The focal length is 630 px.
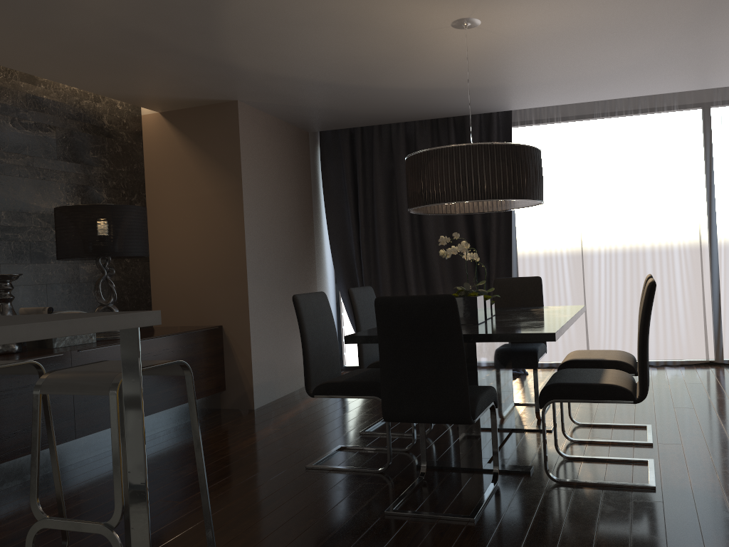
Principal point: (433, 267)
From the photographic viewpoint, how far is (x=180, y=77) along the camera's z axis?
442 centimetres

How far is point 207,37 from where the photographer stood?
370 cm

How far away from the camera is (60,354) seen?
3.69 m

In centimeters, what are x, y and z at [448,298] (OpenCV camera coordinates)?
(6, 13, 260)

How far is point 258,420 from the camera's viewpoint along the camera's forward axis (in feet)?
15.3

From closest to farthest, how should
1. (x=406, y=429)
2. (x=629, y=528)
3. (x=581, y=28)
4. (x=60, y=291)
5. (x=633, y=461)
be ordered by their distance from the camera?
(x=629, y=528) → (x=633, y=461) → (x=581, y=28) → (x=406, y=429) → (x=60, y=291)

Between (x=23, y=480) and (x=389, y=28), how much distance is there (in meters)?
3.30

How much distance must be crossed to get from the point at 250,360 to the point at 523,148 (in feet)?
9.63

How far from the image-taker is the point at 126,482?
239 centimetres

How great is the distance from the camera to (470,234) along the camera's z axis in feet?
20.8

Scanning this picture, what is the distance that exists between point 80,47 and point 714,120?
205 inches

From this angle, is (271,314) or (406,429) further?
(271,314)

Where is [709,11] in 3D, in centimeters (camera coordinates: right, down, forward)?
(163, -151, 369)

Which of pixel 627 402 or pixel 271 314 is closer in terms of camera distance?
pixel 627 402

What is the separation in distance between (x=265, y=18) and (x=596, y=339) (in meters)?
4.24

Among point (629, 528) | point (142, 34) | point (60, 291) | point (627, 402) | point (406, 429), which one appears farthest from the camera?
point (60, 291)

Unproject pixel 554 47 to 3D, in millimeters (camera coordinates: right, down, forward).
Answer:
(810, -1470, 4188)

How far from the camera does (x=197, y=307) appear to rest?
5214 mm

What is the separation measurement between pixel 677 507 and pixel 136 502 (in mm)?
2117

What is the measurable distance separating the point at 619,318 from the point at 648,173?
1.42 meters

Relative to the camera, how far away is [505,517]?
267 cm

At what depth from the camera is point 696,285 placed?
595cm

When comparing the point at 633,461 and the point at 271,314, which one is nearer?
the point at 633,461
